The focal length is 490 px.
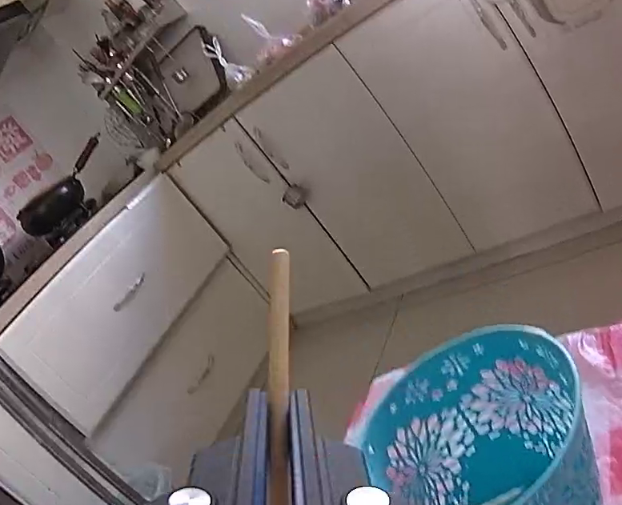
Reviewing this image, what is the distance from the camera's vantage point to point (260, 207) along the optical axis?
4.831ft

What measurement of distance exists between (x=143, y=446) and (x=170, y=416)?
124 millimetres

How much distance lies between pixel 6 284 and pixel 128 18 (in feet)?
3.687

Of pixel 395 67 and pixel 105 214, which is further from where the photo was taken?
pixel 105 214

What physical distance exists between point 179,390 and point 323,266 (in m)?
0.576

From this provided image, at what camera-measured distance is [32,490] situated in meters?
0.942

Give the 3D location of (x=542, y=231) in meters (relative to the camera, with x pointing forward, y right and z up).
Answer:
(1.172, 0.597, 0.060)

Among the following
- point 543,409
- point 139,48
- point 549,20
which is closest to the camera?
point 543,409

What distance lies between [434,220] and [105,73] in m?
1.461

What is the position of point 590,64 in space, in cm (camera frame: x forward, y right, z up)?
(86.6, 59.2, 40.3)

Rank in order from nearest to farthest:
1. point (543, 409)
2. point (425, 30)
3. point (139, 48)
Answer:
point (543, 409), point (425, 30), point (139, 48)

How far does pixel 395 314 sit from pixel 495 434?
3.859ft

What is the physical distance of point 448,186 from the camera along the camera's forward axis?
120.3 centimetres

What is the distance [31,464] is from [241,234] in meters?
0.940

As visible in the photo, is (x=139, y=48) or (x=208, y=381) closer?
(x=208, y=381)

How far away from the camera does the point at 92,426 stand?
1.088m

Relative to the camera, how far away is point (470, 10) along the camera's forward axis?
91.4 cm

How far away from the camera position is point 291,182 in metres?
1.377

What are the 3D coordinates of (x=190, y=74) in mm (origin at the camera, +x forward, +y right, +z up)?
(1747, -448, 680)

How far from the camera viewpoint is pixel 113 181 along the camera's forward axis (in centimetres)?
199.5

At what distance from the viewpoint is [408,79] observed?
107.1 cm

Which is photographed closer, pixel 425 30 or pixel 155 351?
pixel 425 30

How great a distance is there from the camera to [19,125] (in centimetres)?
174.9
